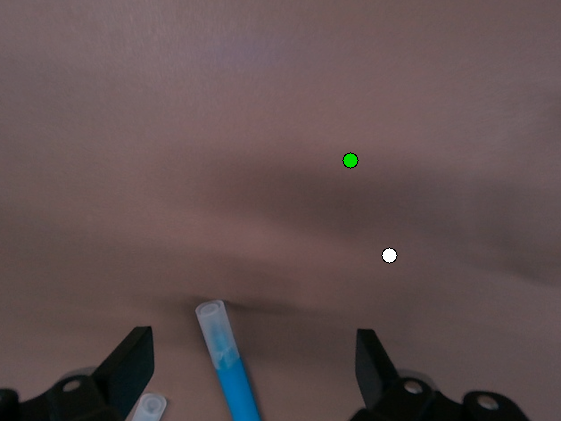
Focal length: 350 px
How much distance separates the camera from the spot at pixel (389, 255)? ~17.9 centimetres
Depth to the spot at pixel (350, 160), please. ~16.8 centimetres
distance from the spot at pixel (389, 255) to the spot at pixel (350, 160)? ~5.4 centimetres
